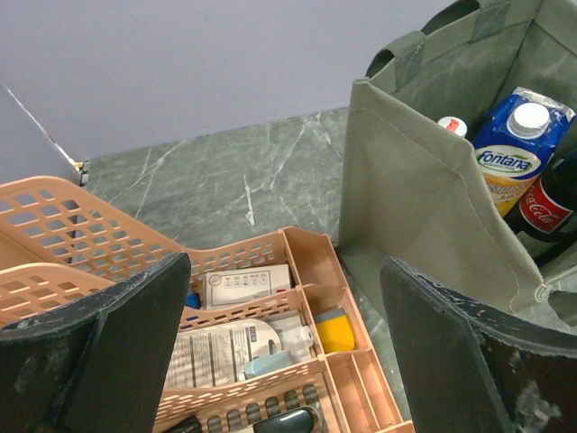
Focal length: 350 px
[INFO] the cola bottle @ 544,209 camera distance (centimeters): 37
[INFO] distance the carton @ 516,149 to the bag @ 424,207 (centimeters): 13
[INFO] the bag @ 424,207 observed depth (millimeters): 307
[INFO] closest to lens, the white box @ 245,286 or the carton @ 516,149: carton
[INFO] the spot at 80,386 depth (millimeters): 73
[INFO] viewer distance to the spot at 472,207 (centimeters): 24
